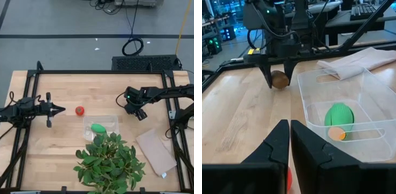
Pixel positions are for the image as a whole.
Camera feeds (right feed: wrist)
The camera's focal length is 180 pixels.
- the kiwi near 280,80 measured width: 1.9 in.
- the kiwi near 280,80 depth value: 19.2 in.
